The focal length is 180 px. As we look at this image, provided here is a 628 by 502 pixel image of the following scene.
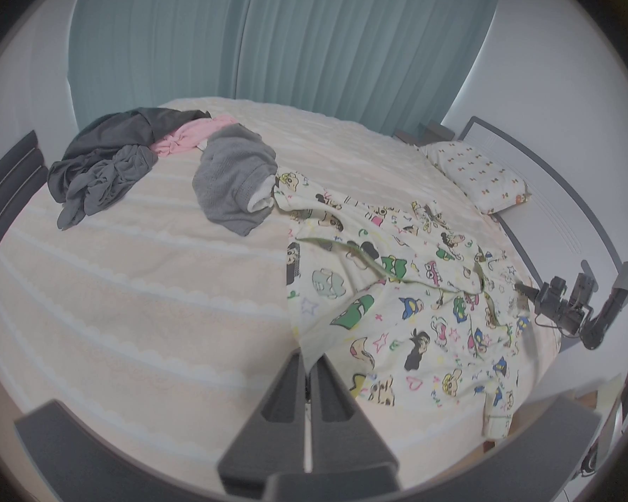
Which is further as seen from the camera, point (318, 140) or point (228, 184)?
point (318, 140)

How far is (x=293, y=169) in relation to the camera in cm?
40.6

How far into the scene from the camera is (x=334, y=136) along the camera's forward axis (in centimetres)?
66.7

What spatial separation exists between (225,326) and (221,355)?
0.098ft

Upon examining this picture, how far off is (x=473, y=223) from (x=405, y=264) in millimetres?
556

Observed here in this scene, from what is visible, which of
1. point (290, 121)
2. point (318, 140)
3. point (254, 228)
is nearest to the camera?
point (254, 228)

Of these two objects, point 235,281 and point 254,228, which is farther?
point 254,228

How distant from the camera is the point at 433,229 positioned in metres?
0.39

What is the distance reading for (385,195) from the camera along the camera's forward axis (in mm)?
440

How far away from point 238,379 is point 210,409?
39 mm

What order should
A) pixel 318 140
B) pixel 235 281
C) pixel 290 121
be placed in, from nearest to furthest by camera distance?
pixel 235 281
pixel 318 140
pixel 290 121

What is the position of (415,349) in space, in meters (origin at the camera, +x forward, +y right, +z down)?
(0.196, 0.130, 0.124)

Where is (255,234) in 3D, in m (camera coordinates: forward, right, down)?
(0.258, -0.085, -0.024)

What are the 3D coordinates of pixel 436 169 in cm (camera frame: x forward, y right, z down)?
(87.3, 70.1, -46.6)

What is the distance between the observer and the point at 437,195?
0.57m

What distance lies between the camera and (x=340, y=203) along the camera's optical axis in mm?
320

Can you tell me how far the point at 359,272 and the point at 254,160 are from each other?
0.746ft

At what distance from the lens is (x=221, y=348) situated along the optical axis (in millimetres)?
153

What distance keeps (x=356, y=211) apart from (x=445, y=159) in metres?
1.01

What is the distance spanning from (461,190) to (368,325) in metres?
0.99

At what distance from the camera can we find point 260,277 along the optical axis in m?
0.22

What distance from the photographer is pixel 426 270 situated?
0.28 meters
